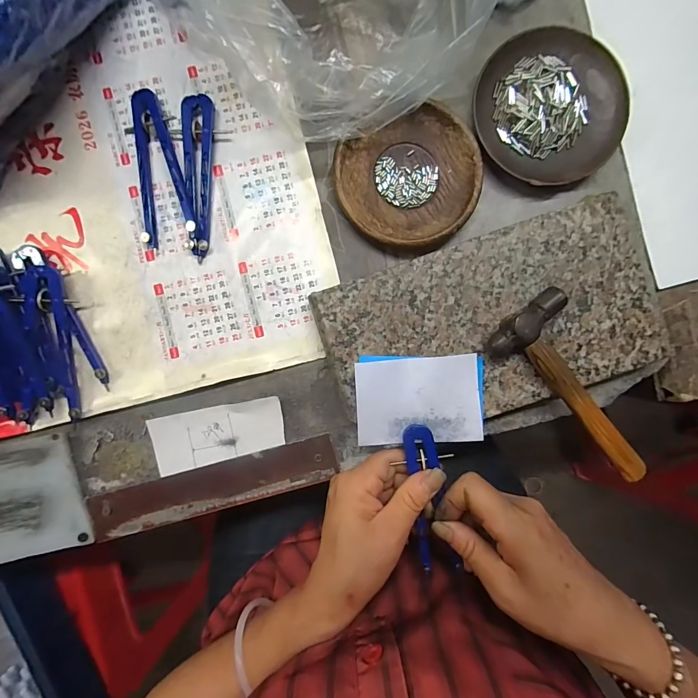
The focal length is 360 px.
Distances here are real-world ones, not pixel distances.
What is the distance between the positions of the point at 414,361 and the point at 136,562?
3.689 feet

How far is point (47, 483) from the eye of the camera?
0.965 ft

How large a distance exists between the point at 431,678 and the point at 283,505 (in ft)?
0.76

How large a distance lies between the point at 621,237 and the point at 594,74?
0.442 feet

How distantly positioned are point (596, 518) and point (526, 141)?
1.05m

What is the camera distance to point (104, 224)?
11.69 inches

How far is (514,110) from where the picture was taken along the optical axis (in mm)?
288

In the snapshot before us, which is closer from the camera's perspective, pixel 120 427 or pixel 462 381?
pixel 462 381

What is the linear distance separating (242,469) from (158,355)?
0.380ft

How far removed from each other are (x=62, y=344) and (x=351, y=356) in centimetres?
22.9

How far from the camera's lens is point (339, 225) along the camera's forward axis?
297mm

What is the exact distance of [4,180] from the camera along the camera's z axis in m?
0.30

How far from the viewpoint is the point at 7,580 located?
16.45 inches

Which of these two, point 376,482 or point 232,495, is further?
point 232,495

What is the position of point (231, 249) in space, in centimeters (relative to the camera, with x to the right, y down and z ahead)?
(-9.6, -8.1, 29.6)

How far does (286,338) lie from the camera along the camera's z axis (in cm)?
29.8

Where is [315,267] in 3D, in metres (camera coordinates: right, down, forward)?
(-0.028, -0.067, 0.297)

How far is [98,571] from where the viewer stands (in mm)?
511

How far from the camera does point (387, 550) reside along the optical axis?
245 millimetres

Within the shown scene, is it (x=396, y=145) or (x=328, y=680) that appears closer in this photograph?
(x=328, y=680)

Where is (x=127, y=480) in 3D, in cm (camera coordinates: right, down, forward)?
(-18.3, 10.9, 30.1)
